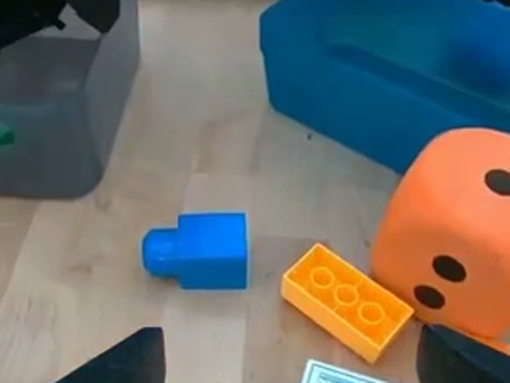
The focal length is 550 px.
**I'm curious, is the blue block located at [197, 251] narrower than 4 inches? Return a boolean.**
true

**in this photo, which way does the blue block located at [197, 251] have to slide to end up at the orange die: right or left?**
right

